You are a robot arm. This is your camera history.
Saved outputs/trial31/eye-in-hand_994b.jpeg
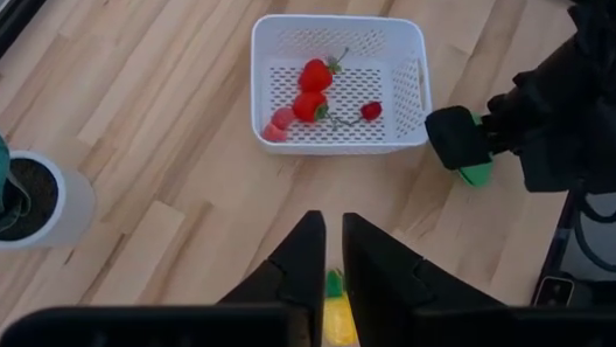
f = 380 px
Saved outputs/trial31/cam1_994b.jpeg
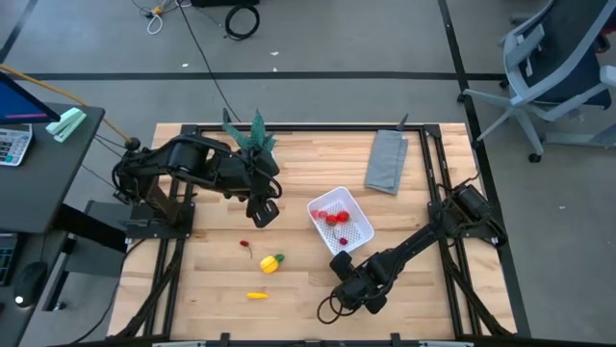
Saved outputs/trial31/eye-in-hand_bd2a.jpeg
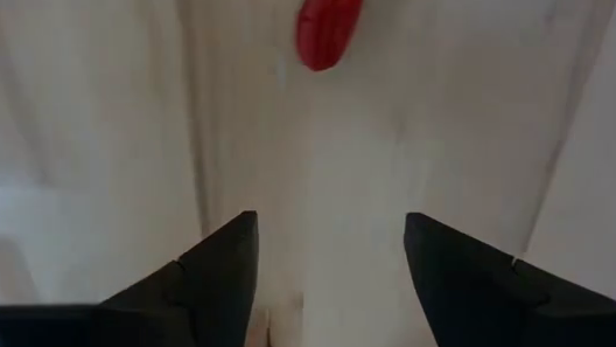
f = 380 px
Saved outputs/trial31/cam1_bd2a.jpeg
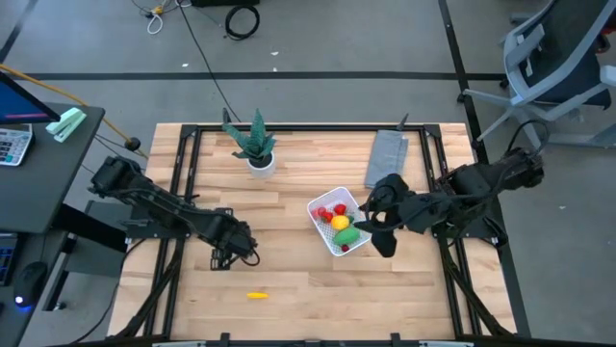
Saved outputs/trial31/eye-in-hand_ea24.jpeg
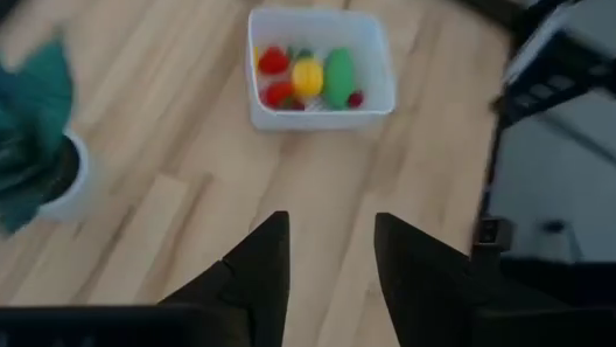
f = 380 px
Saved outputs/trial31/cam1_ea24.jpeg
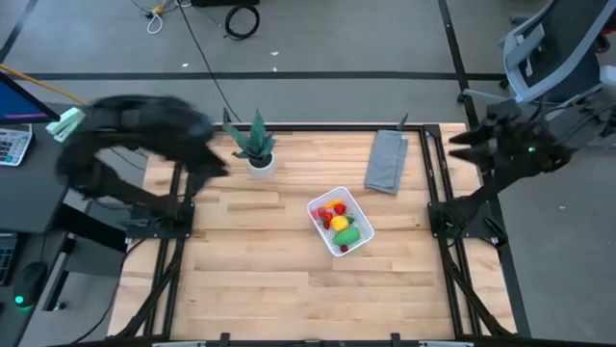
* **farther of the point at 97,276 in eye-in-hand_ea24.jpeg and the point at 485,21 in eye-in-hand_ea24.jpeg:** point at 485,21 in eye-in-hand_ea24.jpeg
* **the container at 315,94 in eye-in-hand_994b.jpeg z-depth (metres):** 0.459
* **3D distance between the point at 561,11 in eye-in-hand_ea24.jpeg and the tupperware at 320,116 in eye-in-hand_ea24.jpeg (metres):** 0.501
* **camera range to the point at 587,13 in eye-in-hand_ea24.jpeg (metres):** 1.966
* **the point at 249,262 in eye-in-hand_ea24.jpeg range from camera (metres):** 0.073
